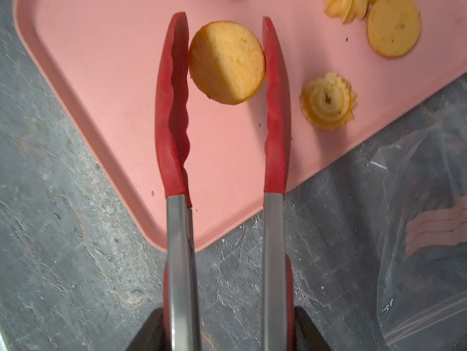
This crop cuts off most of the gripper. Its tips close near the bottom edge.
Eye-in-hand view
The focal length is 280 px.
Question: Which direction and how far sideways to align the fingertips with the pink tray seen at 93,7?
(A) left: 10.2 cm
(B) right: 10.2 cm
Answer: (A) left: 10.2 cm

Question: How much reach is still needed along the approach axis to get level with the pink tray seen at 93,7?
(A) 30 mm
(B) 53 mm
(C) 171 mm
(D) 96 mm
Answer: (C) 171 mm

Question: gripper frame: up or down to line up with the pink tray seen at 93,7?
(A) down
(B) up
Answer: (B) up

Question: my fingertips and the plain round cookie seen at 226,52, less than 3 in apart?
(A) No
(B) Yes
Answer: (A) No

